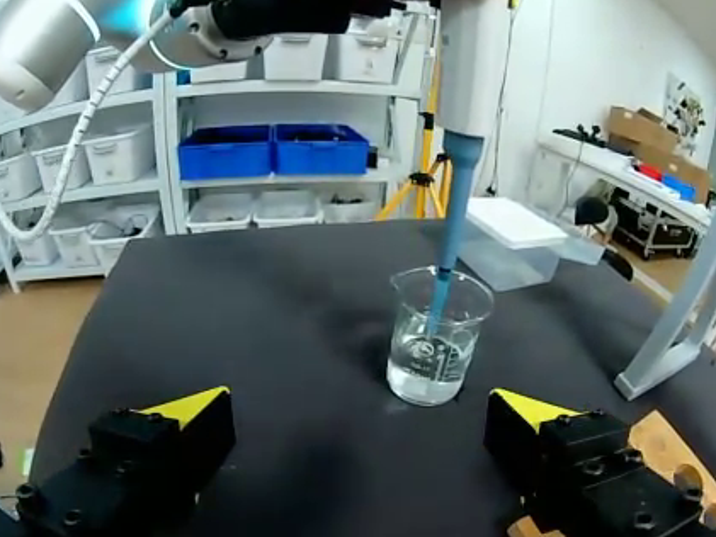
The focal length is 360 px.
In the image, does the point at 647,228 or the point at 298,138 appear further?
the point at 647,228

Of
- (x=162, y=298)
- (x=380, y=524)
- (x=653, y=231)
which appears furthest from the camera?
(x=653, y=231)

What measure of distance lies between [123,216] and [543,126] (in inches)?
113.67

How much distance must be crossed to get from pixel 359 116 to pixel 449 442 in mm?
2088

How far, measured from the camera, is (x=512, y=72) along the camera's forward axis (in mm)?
2084

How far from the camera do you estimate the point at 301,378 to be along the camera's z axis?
259 millimetres

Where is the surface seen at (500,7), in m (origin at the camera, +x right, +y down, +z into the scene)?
(0.064, -0.117, 0.120)

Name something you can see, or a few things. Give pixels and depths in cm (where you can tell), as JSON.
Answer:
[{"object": "beaker", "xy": [439, 333]}, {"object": "pipette", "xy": [465, 77], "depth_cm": 14.0}]

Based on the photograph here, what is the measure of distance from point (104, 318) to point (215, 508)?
0.230m

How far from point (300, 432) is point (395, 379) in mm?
76

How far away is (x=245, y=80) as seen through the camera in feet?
4.288

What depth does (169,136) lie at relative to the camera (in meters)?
1.340

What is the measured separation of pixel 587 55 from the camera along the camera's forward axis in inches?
83.76

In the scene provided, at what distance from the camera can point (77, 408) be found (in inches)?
7.63

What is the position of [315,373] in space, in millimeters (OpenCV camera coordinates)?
(-33, 80, 265)

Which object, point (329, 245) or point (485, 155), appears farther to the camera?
point (485, 155)

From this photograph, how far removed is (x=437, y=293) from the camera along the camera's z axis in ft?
0.716

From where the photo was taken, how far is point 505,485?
18.2 centimetres
